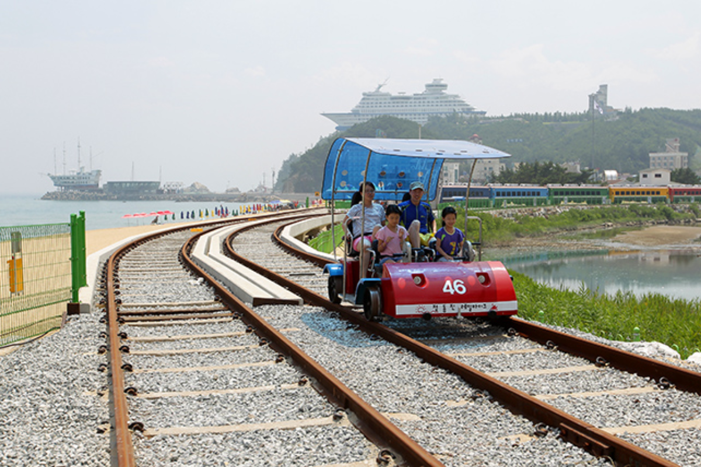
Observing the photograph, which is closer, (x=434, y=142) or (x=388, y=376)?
(x=388, y=376)

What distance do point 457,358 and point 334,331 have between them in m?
2.12

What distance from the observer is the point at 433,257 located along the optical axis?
10.1m

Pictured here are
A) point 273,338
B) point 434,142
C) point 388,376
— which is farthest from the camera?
point 434,142

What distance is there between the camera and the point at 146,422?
5.41 meters

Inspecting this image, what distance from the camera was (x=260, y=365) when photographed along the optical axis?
722 cm

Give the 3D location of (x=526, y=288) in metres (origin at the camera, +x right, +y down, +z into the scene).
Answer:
(4.48, 1.39, 17.58)

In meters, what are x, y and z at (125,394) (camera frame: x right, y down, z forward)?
(-1.97, 1.42, 6.07)

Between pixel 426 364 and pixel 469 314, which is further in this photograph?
pixel 469 314

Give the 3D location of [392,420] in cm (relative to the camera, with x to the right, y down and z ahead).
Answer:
(33, 147, 545)

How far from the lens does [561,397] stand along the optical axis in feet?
19.6

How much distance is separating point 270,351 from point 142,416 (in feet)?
7.95

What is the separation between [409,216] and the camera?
1030cm

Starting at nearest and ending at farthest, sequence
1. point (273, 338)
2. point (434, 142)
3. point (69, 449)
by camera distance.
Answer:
1. point (69, 449)
2. point (273, 338)
3. point (434, 142)

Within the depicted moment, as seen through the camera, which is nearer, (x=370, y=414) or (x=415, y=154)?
(x=370, y=414)

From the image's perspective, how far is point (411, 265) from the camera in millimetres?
9141

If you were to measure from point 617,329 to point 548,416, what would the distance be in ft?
21.1

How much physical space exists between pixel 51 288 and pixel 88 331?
3547 millimetres

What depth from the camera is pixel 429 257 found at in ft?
33.0

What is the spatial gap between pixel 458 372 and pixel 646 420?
1.81m

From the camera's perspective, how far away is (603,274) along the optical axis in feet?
133

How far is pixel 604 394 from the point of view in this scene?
237 inches

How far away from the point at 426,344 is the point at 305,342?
4.80ft
